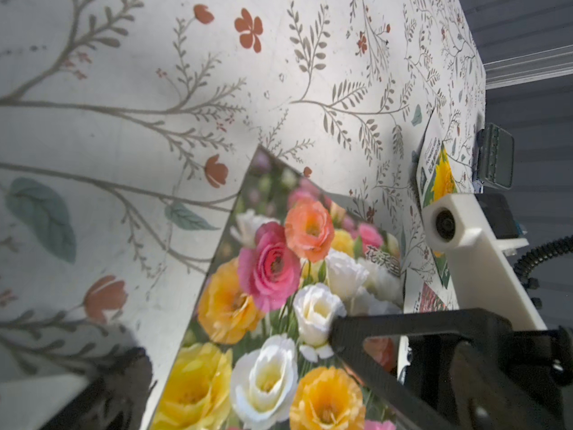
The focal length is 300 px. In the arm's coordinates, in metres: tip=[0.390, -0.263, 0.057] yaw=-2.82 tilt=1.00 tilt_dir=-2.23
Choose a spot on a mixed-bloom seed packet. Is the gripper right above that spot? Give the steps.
Mixed-bloom seed packet: at (261, 396)
Where the gripper would land: (219, 330)
Gap right in the picture ≈ 0.018 m
Gap up in the picture ≈ -0.030 m
Picture right, in the arm's axes = (cos(yaw), sin(yaw)) = (cos(-2.82), sin(-2.82)) = (-0.949, -0.316)
Picture up, in the arm's axes = (-sin(yaw), cos(yaw)) = (0.316, -0.949)
Move = gap right × picture right + gap up × picture up = 0.018 × (-0.949, -0.316) + (-0.030) × (0.316, -0.949) = (-0.027, 0.023) m
New position = tip + move = (0.390, -0.263) + (-0.027, 0.023) = (0.363, -0.240) m
Distance to move = √((-0.027)² + 0.023²) = 0.035 m
Lined up (within 0.02 m)? 0.035 ≥ 0.02, so no
